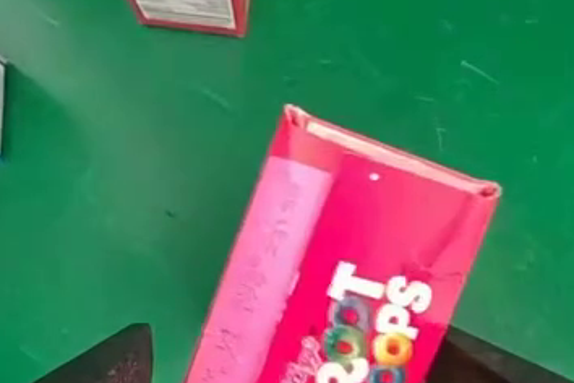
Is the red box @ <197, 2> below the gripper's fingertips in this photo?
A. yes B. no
B.
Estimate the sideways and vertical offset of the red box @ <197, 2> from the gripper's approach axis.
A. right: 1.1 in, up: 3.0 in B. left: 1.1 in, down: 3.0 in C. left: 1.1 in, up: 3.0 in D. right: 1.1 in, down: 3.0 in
C.
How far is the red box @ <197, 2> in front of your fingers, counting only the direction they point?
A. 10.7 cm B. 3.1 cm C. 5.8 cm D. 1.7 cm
A.
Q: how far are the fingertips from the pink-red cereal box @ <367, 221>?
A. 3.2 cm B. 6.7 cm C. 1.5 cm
A.
